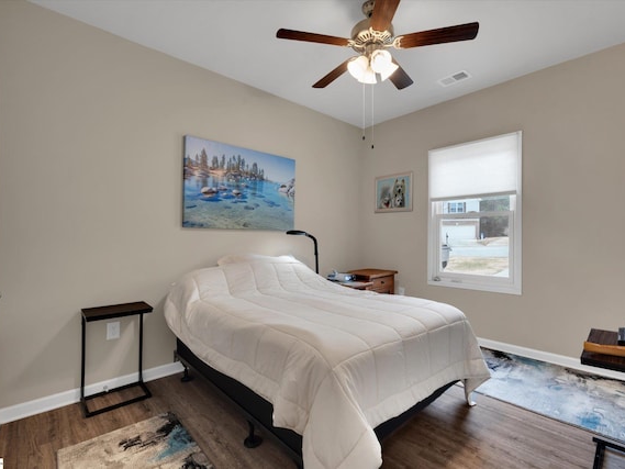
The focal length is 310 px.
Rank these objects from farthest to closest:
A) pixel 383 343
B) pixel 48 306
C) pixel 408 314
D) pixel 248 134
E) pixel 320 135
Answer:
pixel 320 135
pixel 248 134
pixel 48 306
pixel 408 314
pixel 383 343

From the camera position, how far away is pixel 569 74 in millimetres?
2749

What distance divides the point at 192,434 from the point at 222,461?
0.34 meters

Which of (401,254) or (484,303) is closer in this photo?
(484,303)

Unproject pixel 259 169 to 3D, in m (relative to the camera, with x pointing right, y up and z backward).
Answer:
(-0.56, 0.69, -3.34)

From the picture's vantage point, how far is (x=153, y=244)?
2704 mm

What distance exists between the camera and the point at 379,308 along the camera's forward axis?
6.65ft

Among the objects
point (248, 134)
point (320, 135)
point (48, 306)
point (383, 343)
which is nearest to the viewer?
point (383, 343)

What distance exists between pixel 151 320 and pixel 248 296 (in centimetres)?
93

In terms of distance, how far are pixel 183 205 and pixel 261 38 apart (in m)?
1.56

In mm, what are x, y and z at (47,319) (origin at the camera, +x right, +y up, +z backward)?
(-1856, -594, -2251)

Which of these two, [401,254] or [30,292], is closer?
[30,292]

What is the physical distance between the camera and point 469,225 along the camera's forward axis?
3.46m

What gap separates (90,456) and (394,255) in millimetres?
3440

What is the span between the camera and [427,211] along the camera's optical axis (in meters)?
3.77

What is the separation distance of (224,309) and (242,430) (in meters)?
0.74

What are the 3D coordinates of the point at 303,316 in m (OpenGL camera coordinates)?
(-0.05, -0.49, -1.85)

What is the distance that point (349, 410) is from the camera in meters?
1.24

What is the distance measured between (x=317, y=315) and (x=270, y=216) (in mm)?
1778

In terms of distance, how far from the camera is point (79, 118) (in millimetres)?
2375

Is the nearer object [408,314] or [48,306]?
[408,314]

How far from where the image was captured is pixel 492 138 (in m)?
3.23

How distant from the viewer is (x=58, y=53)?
230 cm
